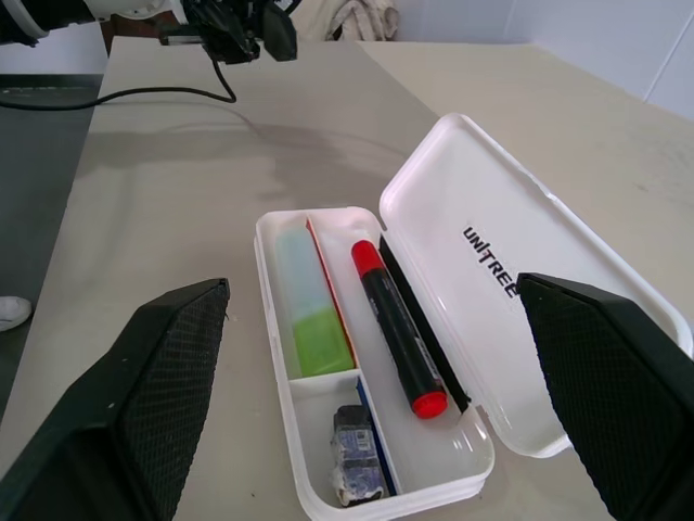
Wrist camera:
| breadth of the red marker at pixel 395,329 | 2 centimeters |
